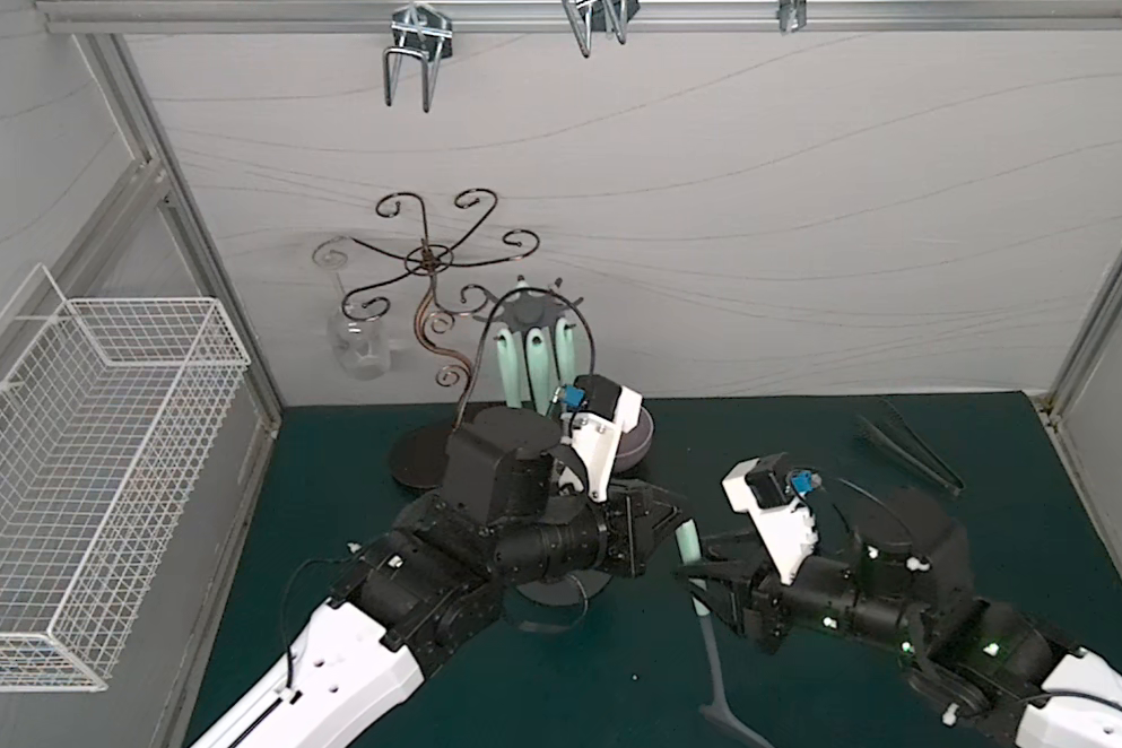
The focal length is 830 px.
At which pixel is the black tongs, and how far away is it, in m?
(933, 469), 1.159 m
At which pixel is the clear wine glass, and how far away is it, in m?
(354, 340), 1.007 m
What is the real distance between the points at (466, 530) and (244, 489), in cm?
81.0
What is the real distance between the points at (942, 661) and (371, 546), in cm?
37.8
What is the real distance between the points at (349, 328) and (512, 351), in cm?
35.1
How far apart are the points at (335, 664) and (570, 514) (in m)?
0.195
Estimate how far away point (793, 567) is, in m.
0.621
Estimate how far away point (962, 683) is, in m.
0.537
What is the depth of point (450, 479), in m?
0.518
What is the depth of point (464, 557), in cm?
53.7
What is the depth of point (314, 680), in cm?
45.9
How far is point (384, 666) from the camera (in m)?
0.467
